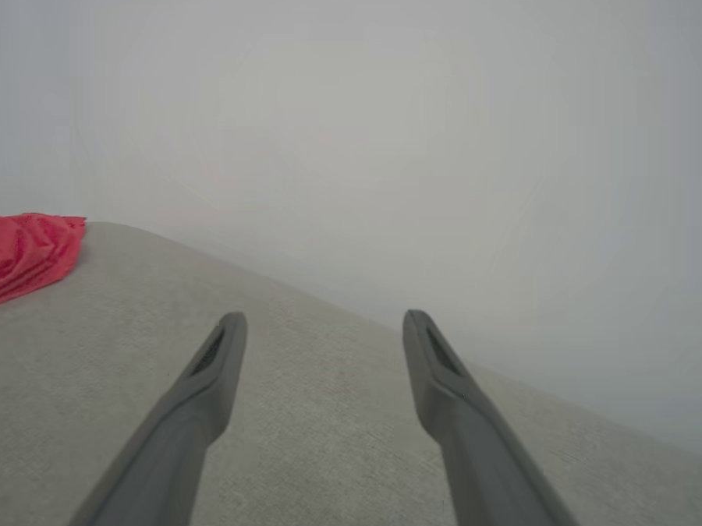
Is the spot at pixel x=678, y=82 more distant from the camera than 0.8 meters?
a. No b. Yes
a.
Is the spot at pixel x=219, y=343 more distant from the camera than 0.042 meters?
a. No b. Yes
b.
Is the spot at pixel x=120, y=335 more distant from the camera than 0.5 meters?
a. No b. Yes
a.
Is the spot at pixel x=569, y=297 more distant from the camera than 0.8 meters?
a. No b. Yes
a.
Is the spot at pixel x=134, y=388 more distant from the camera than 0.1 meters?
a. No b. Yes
b.
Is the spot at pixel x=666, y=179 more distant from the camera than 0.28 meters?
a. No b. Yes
b.
